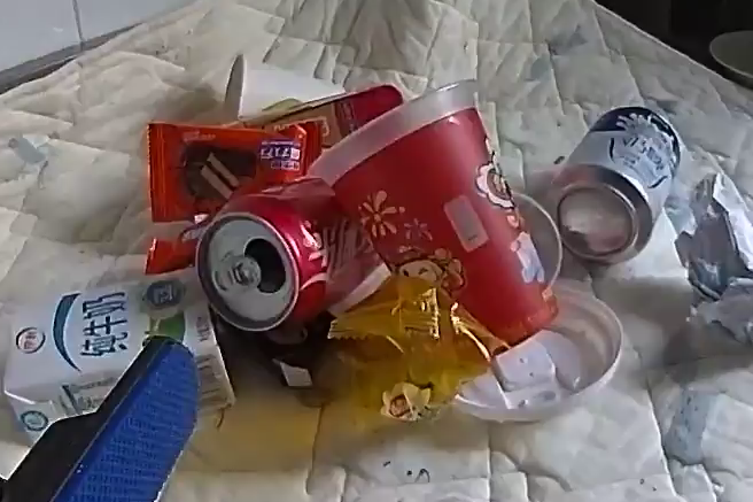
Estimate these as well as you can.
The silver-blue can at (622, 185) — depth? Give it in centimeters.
38.5 cm
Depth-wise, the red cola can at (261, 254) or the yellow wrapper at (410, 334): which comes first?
the yellow wrapper
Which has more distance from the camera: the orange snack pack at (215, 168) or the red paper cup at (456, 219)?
the orange snack pack
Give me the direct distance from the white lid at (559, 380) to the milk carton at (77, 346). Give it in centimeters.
22.6 cm
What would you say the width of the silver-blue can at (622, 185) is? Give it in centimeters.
6.2 cm
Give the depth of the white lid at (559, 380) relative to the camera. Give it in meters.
0.318 m
